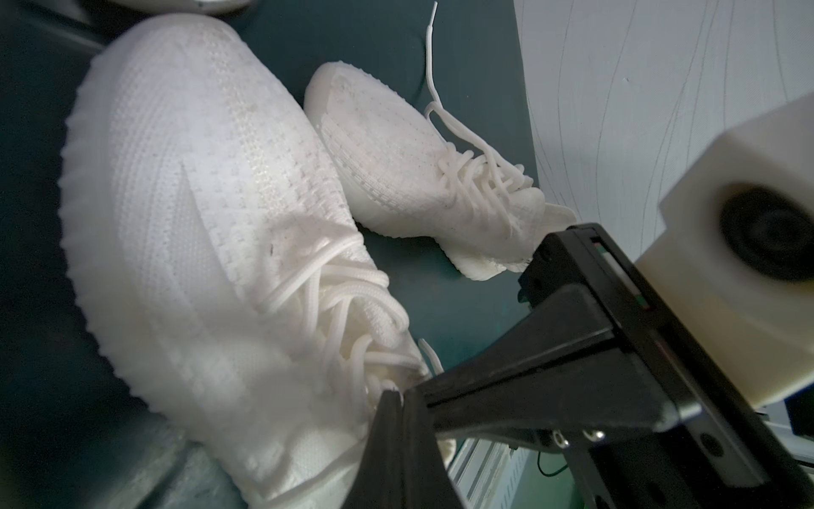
Prompt: Alignment to the cream-white knit shoe at 419,189, two components please: lateral and vertical.
(A) right 0.4 inches; down 1.6 inches (B) right 0.4 inches; up 1.6 inches
Response: B

Prompt: How far ahead, along the approach direction, is the cream-white knit shoe at 419,189 from the gripper fingers?
(A) 4.1 inches (B) 8.8 inches
Response: A

